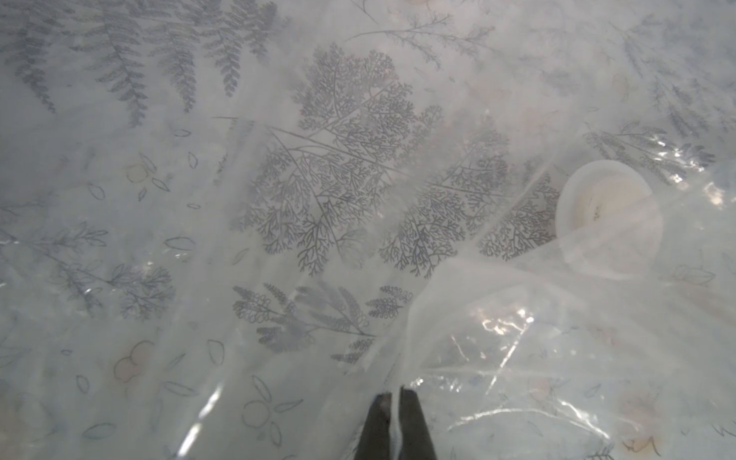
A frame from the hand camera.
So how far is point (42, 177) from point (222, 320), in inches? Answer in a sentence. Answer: The 3D distance between point (42, 177) and point (222, 320) comes to 3.2in.
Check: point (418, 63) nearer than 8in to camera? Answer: yes
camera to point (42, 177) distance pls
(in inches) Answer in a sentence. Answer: Seen from the camera, point (42, 177) lies at a depth of 4.9in.
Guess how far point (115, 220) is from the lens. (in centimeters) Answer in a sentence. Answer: The depth of point (115, 220) is 12.5cm.
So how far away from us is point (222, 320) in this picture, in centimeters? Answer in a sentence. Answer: In this image, the depth of point (222, 320) is roughly 12.2cm.
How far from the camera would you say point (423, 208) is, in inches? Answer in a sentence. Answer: Relative to the camera, point (423, 208) sits at a depth of 5.7in.
